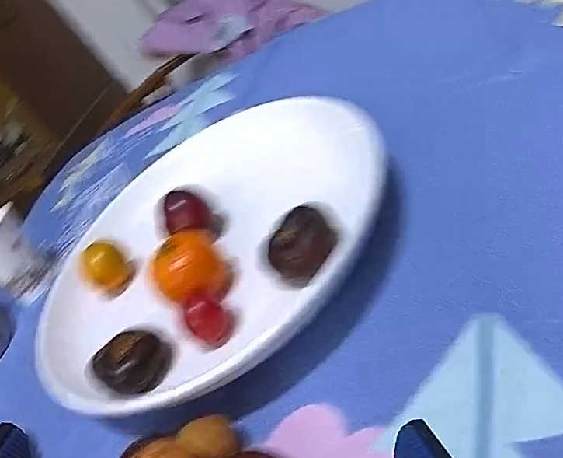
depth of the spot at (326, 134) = 309 millimetres
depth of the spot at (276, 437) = 196 millimetres
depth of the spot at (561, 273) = 184 millimetres
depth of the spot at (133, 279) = 339 millimetres
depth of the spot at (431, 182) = 265 millimetres
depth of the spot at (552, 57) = 288 millimetres
